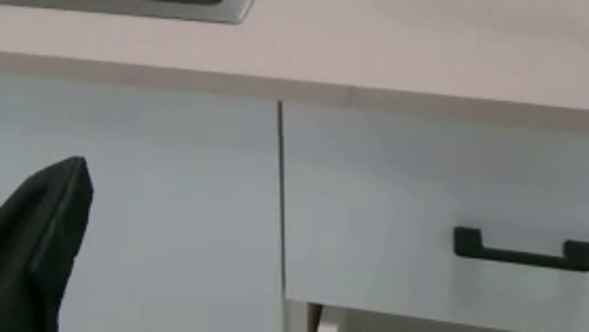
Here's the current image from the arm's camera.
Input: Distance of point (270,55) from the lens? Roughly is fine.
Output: 19 in
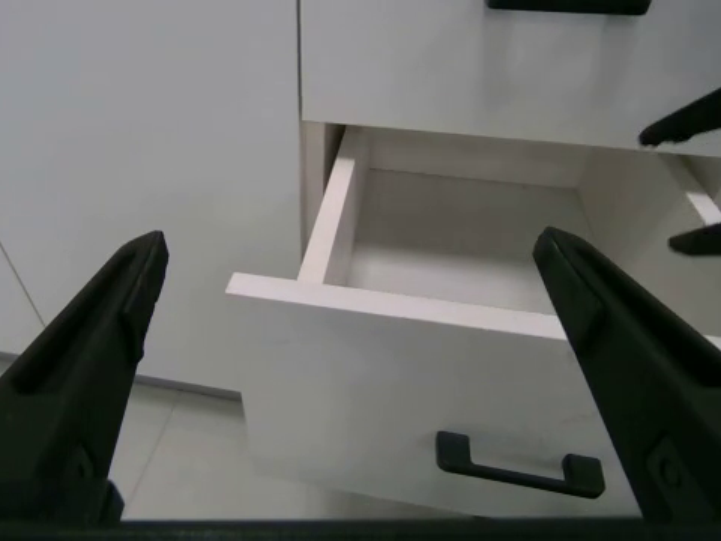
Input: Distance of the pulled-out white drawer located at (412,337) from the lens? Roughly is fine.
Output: 11 in
